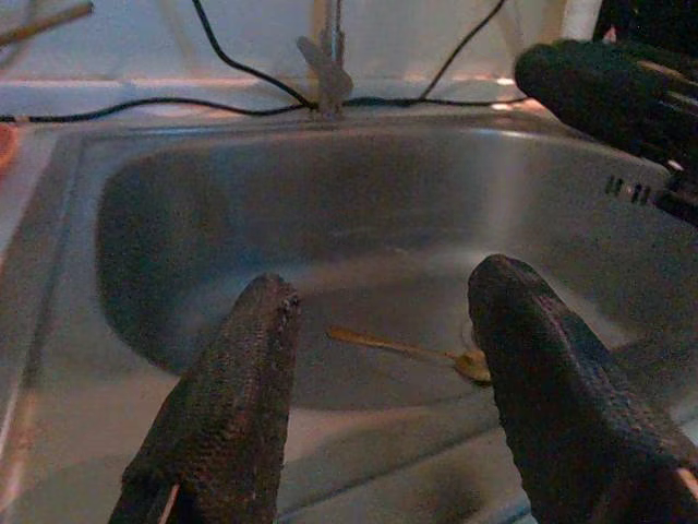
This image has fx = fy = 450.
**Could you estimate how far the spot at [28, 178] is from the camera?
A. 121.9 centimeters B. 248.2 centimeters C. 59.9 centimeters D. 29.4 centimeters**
D.

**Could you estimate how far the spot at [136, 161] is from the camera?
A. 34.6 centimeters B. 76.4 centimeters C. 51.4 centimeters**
A.

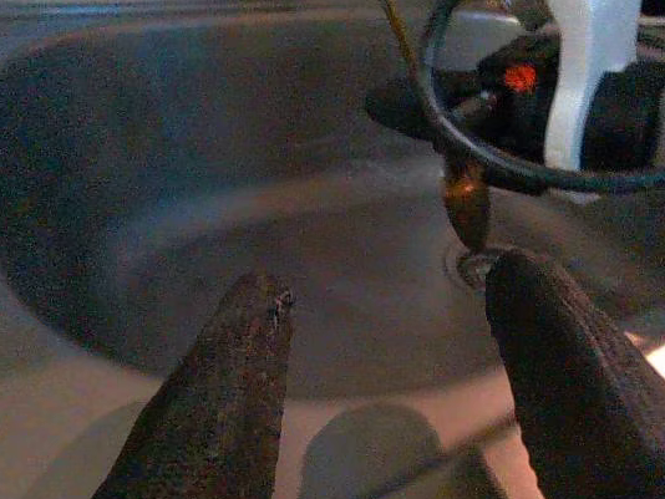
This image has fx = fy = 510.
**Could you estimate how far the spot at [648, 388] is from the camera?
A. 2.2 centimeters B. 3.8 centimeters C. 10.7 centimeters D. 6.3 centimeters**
D.

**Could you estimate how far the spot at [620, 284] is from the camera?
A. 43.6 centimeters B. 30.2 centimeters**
A.

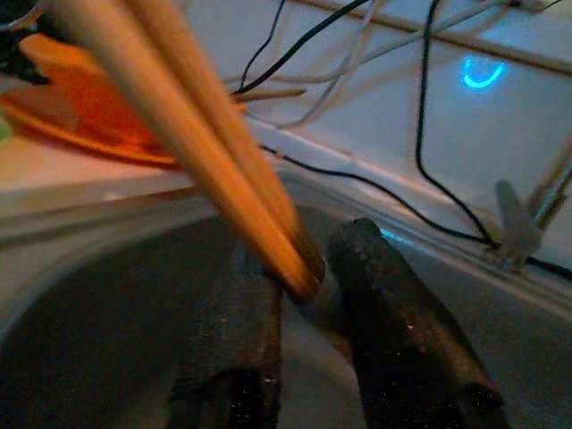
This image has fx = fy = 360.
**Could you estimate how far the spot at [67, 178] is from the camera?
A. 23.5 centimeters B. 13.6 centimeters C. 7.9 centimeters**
A.

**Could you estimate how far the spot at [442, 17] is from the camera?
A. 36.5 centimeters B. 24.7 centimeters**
A.

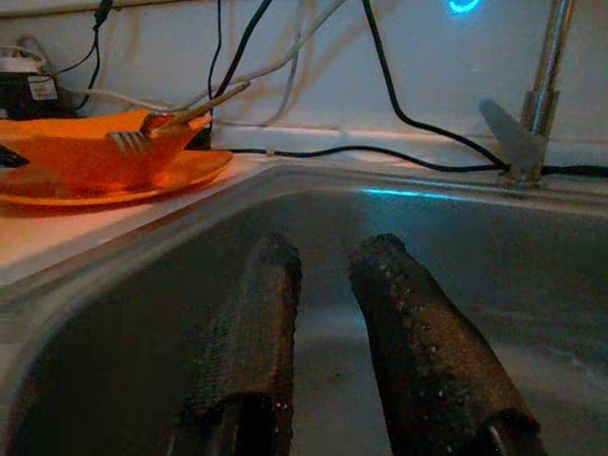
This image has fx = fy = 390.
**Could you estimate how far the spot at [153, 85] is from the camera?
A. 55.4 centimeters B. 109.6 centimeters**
A.

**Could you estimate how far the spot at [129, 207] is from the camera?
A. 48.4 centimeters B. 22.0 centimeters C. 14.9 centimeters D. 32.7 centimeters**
D.

